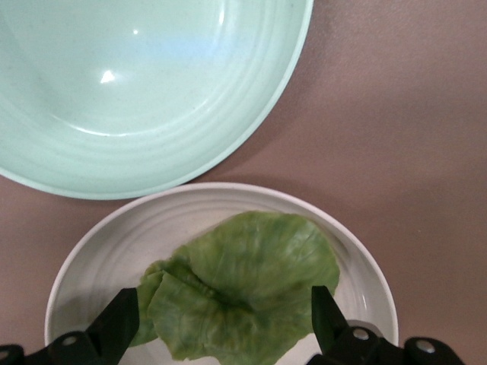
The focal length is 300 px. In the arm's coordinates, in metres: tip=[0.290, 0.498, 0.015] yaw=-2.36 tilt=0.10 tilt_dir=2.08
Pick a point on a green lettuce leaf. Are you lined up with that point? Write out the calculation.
Green lettuce leaf: pixel (243, 281)
Spot straight below the gripper: (226, 290)
Error right in the picture ≈ 0.011 m
Error up in the picture ≈ 0.011 m
Picture right, in the arm's axes = (cos(yaw), sin(yaw)) = (cos(-2.36), sin(-2.36)) = (-0.710, -0.704)
Picture up, in the arm's axes = (-sin(yaw), cos(yaw)) = (0.704, -0.710)
Move = error right · picture right + error up · picture up = 0.011 · (-0.710, -0.704) + 0.011 · (0.704, -0.710) = (0.000, -0.016) m
Target = tip + move = (0.290, 0.498) + (0.000, -0.016) = (0.290, 0.482) m
Distance to move = √(0.000² + (-0.016)²) = 0.016 m
Lined up (within 0.02 m)? 0.016 < 0.02, so yes
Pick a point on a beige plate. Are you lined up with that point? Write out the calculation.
Beige plate: pixel (115, 251)
Spot straight below the gripper: (226, 290)
Error right in the picture ≈ -0.061 m
Error up in the picture ≈ 0.022 m
Picture right, in the arm's axes = (cos(yaw), sin(yaw)) = (cos(-2.36), sin(-2.36)) = (-0.710, -0.704)
Picture up, in the arm's axes = (-sin(yaw), cos(yaw)) = (0.704, -0.710)
Move = error right · picture right + error up · picture up = -0.061 · (-0.710, -0.704) + 0.022 · (0.704, -0.710) = (0.059, 0.027) m
Target = tip + move = (0.290, 0.498) + (0.059, 0.027) = (0.349, 0.525) m
Distance to move = √(0.059² + 0.027²) = 0.065 m
Lined up (within 0.02 m)? 0.065 ≥ 0.02, so no
